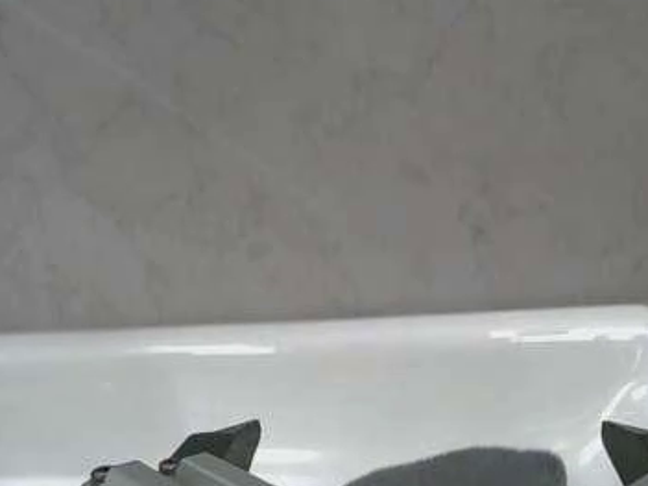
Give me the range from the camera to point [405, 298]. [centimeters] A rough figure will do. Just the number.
34
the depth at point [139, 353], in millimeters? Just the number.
342
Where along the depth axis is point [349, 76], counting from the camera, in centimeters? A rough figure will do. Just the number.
31
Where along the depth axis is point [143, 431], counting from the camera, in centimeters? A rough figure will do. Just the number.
34
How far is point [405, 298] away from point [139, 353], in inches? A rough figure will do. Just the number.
5
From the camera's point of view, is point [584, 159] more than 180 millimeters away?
Yes.
